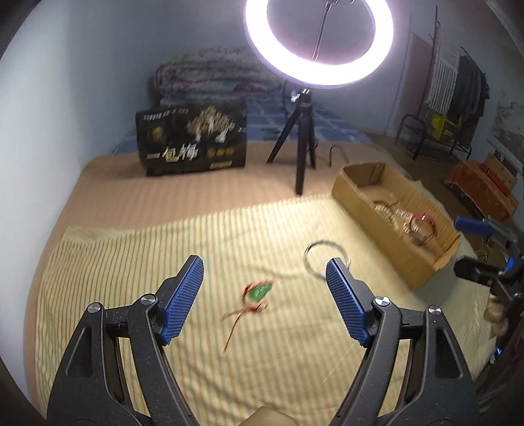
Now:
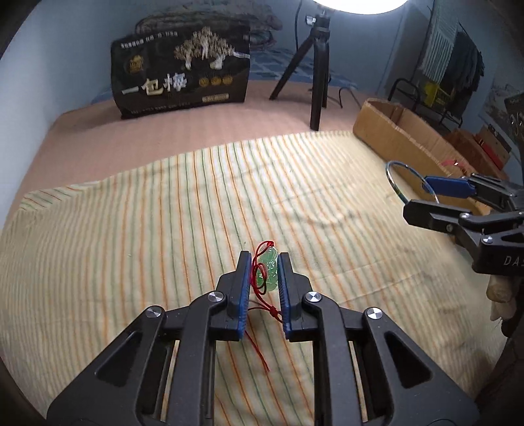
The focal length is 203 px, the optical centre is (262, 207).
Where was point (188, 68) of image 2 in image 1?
[198, 140]
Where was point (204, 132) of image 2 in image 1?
[209, 198]
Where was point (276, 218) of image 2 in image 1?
[250, 270]
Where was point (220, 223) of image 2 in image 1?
[214, 269]
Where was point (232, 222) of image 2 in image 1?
[221, 270]
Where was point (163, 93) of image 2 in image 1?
[179, 160]
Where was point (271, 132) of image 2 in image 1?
[260, 200]
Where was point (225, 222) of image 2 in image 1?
[217, 269]
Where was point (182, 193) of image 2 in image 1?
[191, 247]
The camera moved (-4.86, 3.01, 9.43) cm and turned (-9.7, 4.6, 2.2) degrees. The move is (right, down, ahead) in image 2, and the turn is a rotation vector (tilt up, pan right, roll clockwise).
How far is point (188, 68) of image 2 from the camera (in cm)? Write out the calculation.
Same point in image 1: (198, 140)
Lens distortion: too large to triangulate
Estimated depth: about 25.4 cm
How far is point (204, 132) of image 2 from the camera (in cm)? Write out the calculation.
Same point in image 1: (209, 198)
Lens distortion: too large to triangulate
Estimated depth: about 25.6 cm
